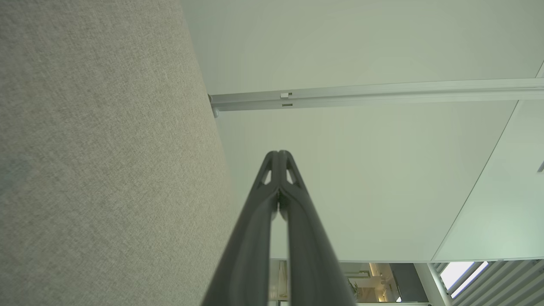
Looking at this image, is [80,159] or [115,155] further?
[115,155]

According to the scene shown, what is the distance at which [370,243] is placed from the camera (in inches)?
40.28

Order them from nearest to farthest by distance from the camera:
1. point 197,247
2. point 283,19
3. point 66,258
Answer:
point 66,258 < point 197,247 < point 283,19

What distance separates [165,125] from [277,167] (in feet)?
0.59

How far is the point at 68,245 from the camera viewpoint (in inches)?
5.12

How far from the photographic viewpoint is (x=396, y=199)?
0.85 meters

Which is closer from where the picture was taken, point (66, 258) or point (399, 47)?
point (66, 258)

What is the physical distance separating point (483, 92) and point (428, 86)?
170 mm

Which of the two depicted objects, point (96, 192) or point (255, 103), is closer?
point (96, 192)

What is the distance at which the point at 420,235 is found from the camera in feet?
3.16

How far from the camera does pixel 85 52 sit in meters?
0.14

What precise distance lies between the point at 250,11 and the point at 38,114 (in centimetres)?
54.6

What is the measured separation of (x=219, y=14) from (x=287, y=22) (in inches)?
7.16

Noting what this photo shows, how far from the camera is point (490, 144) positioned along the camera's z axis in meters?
0.68

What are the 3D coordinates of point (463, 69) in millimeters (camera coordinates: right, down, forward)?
(530, -231, 551)

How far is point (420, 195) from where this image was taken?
82.6 cm

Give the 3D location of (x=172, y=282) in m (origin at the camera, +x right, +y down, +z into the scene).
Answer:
(-0.111, 0.145, 0.235)

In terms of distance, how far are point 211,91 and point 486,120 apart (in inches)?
34.77

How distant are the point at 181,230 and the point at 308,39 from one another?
54.0cm

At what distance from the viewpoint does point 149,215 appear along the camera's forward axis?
201 mm

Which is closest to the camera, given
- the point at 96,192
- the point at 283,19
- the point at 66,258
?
the point at 66,258

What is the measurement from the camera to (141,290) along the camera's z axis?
0.19 m

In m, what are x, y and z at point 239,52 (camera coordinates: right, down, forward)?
(-0.092, -0.287, 0.588)
